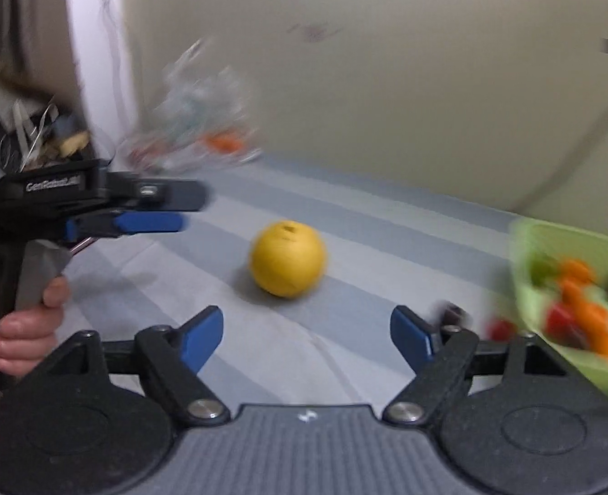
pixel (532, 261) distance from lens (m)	0.27
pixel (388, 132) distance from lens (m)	0.48
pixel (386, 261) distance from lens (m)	0.32
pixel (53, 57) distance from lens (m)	0.61
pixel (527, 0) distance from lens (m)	0.26
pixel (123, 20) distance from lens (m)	0.64
